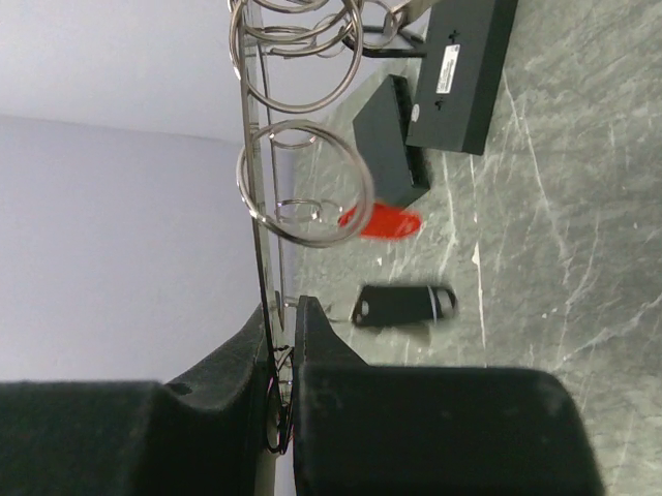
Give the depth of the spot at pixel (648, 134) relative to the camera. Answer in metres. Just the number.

0.304

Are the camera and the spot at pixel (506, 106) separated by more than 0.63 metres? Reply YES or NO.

NO.

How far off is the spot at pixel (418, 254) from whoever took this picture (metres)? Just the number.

0.526

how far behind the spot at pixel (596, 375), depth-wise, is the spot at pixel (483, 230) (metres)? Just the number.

0.106

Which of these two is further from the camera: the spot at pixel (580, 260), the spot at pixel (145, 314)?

spot at pixel (145, 314)

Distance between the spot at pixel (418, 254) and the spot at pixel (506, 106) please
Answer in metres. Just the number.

0.186

